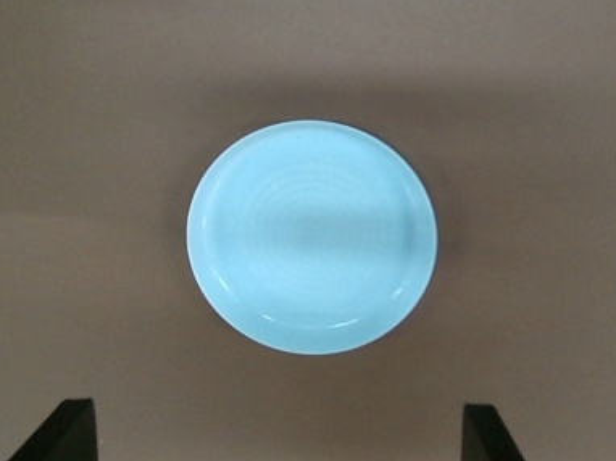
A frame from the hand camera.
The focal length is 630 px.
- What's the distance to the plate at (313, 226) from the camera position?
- approximately 47.4 cm
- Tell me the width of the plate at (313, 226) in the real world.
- approximately 18.5 cm
